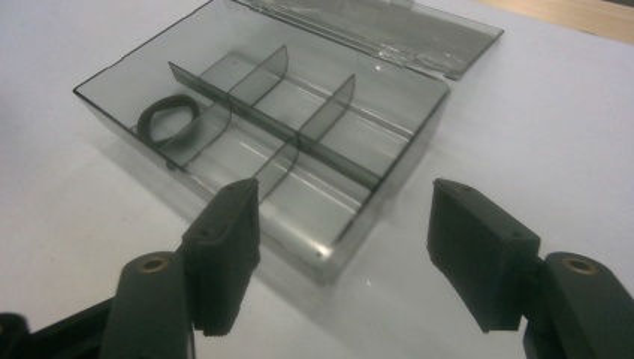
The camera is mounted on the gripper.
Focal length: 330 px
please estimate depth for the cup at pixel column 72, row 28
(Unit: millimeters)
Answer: Not in frame
Where in the image do you see the box, and how far from the camera (in millimeters)?
Answer: column 262, row 150, 210 millimetres
